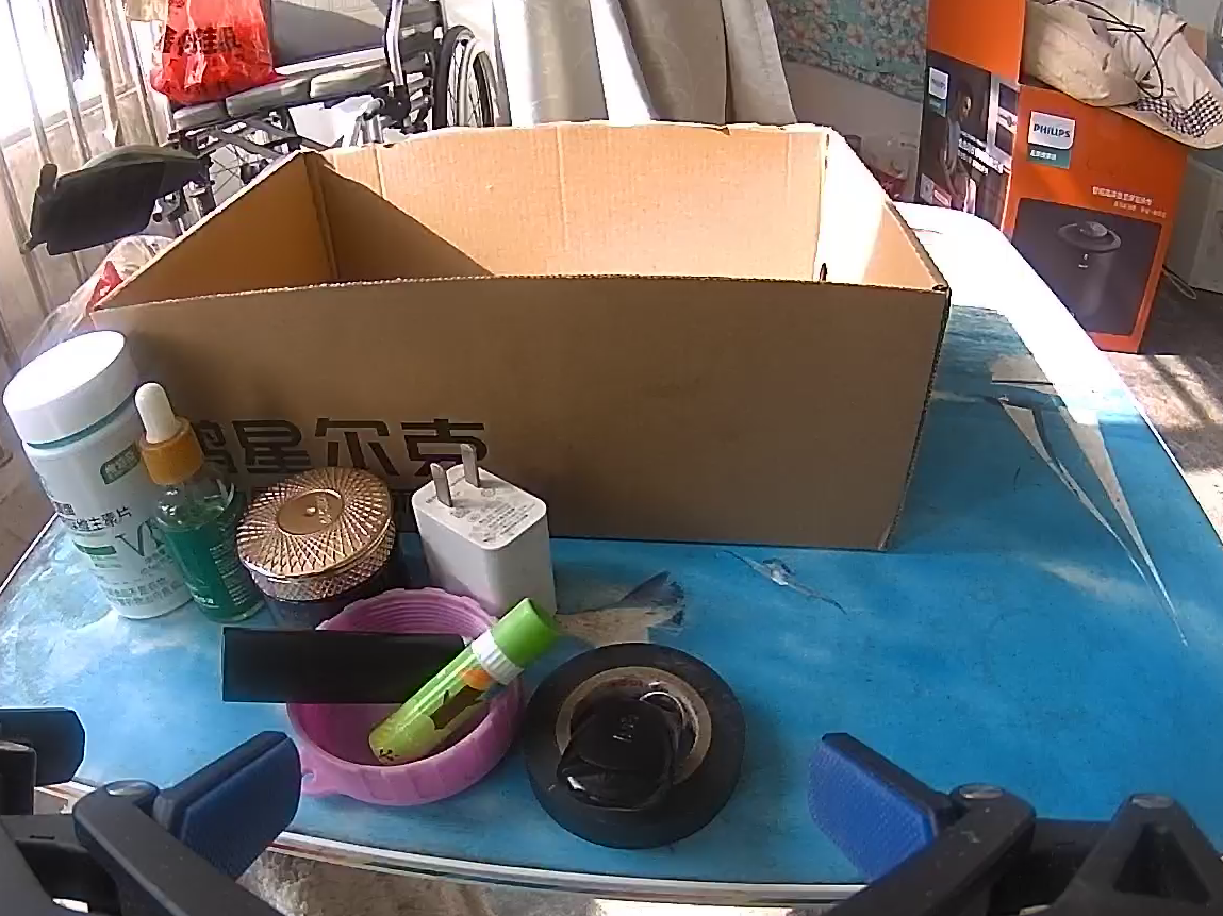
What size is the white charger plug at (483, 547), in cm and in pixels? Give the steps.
Real size ~ 5.2 cm
Opposite edges: (473, 458), (490, 608)
Size in pixels = sqrt((490 - 473)**2 + (608 - 458)**2) = 151 px
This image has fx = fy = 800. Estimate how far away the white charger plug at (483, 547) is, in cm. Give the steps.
Depth = focal length * real size / size in pixels = 800 * 5.2 / 151 = 27.5 cm
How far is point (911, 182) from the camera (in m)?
1.79
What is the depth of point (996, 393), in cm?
38.9
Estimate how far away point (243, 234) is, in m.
0.37
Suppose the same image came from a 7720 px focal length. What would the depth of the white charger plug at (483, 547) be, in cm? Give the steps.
Depth = focal length * real size / size in pixels = 7720 * 5.2 / 151 = 265.9 cm
